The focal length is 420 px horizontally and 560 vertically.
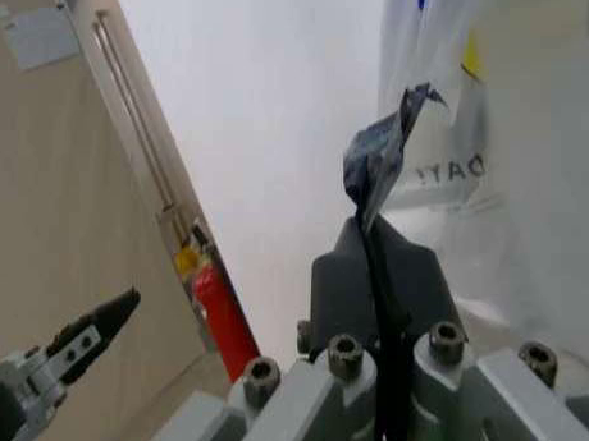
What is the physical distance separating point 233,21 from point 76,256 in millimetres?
1716

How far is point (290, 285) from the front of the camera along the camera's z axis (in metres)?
0.86

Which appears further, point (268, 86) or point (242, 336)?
point (242, 336)

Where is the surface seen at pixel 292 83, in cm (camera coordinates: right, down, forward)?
(-0.2, -16.9, 68.9)

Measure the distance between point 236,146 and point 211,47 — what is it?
0.478 ft

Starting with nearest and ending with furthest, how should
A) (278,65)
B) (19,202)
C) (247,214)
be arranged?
(278,65) → (247,214) → (19,202)

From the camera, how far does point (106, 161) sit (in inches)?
88.78

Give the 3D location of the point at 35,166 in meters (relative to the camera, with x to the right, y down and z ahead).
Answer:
(-1.231, -0.191, 2.053)

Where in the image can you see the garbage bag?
(382, 155)

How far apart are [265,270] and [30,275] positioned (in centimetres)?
157.4

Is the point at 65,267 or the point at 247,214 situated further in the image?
the point at 65,267

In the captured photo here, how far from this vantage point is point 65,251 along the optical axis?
2.08 metres

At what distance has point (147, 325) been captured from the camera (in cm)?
225.2

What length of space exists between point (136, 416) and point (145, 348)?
25.7 cm

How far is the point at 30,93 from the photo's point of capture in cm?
208.6

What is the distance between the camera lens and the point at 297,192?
2.490ft

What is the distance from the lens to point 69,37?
2246 millimetres

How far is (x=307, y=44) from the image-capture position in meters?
0.64
